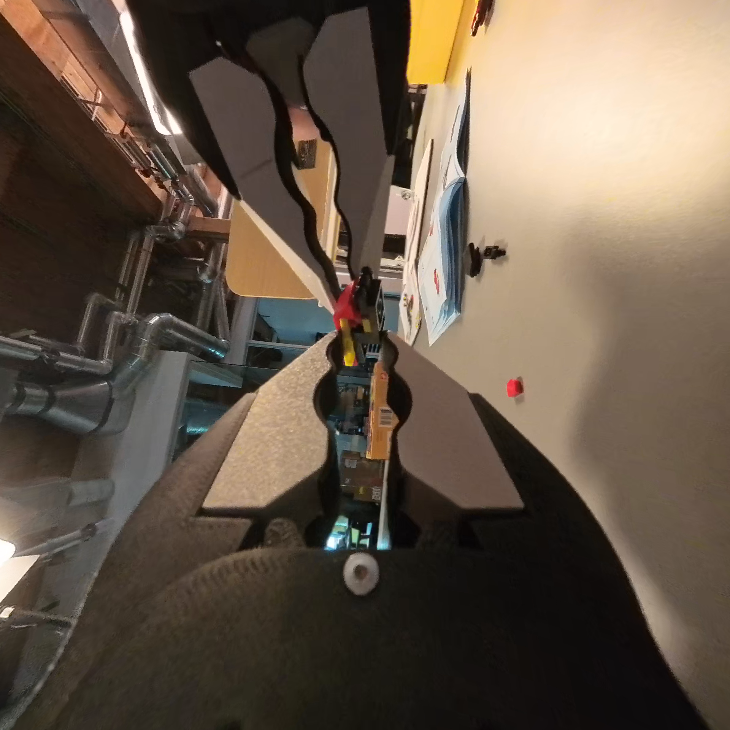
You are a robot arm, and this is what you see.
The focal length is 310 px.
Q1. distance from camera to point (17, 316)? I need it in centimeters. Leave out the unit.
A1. 208.6

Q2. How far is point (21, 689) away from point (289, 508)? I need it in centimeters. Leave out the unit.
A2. 395.8

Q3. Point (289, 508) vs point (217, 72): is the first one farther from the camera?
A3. No

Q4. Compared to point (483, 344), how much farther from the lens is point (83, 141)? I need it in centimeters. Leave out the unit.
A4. 200.0

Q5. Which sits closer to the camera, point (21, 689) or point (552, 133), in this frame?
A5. point (552, 133)

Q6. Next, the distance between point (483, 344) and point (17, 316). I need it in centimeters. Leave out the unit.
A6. 310.5

